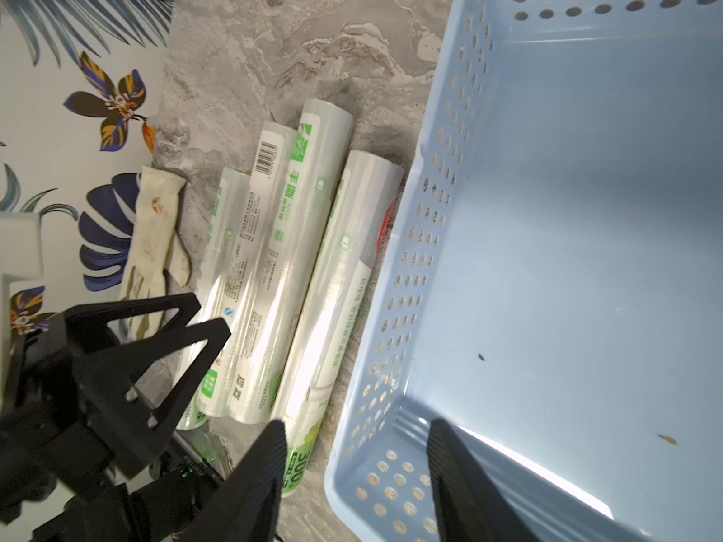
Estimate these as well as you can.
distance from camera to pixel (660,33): 18 centimetres
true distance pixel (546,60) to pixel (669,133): 9 centimetres
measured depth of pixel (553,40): 21 centimetres
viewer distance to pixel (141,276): 49 centimetres
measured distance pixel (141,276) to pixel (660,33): 64 centimetres
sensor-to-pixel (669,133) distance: 18 centimetres
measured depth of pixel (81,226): 52 centimetres
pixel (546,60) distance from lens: 21 centimetres
